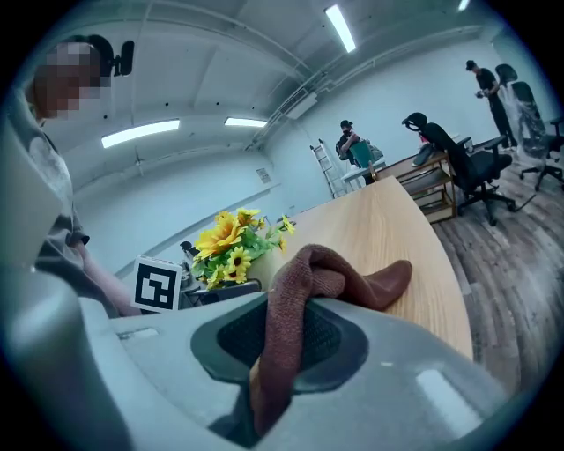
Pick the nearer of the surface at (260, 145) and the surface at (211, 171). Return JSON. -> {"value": "surface at (211, 171)"}
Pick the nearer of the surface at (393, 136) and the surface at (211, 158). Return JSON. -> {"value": "surface at (393, 136)"}
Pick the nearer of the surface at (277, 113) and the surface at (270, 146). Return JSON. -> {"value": "surface at (277, 113)"}
